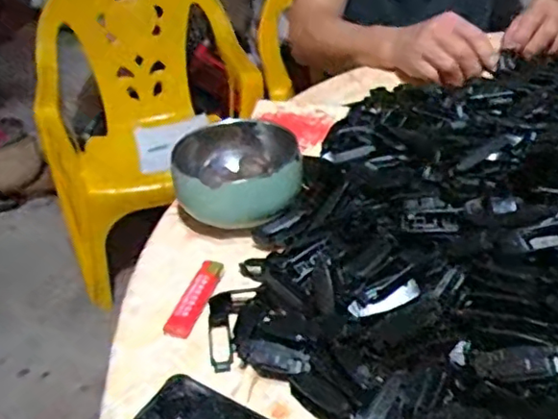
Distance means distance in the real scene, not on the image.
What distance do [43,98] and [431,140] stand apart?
110.9 centimetres

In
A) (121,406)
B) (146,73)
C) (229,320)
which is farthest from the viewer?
(146,73)

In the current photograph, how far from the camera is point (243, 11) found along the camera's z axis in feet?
8.18

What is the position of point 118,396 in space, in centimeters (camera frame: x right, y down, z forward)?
(-11.2, 13.1, 41.5)

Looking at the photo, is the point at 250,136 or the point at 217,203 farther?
the point at 250,136

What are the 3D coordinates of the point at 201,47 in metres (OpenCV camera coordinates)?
(-0.259, -0.538, 1.980)

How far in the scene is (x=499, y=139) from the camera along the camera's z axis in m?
0.45

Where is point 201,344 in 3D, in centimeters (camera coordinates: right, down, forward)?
(-5.8, 10.1, 44.5)

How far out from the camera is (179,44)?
1.71 m

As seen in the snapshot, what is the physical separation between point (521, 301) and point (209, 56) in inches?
71.14

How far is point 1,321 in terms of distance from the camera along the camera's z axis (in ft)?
5.24

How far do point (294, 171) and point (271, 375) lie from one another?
191 mm

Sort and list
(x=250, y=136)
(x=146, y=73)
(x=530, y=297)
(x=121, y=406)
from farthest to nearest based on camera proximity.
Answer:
1. (x=146, y=73)
2. (x=250, y=136)
3. (x=121, y=406)
4. (x=530, y=297)

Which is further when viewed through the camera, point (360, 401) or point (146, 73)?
point (146, 73)

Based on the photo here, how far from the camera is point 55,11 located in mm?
1466

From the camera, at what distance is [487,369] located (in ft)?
1.13

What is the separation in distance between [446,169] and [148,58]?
1372 millimetres

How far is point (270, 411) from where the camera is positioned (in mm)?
401

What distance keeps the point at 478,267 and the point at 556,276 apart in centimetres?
4.7

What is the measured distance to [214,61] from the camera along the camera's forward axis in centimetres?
208.5

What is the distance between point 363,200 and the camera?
1.601 feet

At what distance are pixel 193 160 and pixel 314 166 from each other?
0.382 feet

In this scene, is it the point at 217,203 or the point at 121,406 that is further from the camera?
the point at 217,203
